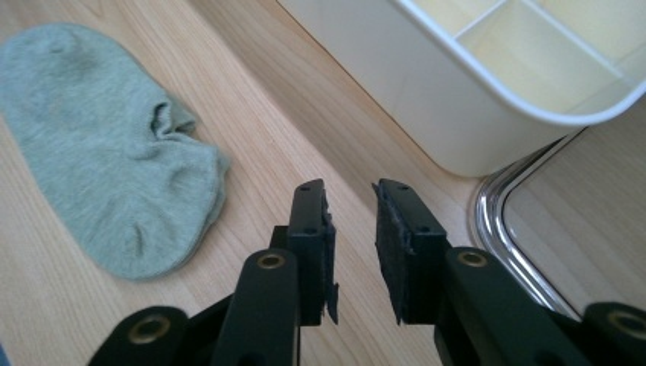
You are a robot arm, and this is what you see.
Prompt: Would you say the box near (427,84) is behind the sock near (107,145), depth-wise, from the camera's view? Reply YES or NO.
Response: NO

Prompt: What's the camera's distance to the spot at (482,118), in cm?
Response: 11.6

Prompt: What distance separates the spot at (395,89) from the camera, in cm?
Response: 15.4

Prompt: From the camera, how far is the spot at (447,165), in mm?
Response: 165

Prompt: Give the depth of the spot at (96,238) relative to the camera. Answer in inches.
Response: 6.4

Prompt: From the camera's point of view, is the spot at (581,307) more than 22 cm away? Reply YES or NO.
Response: NO

